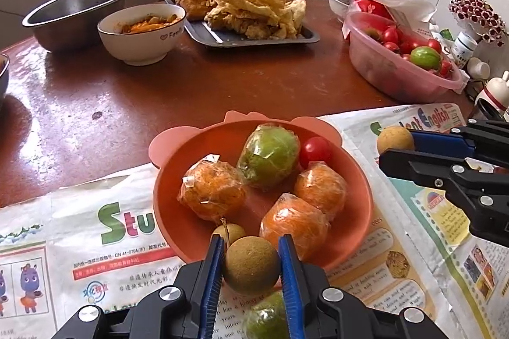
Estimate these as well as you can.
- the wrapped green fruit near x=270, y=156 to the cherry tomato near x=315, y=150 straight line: 1.6 inches
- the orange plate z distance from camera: 6.6 inches
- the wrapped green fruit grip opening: 1.5 inches
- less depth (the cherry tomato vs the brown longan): the brown longan
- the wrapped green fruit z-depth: 7.2 inches
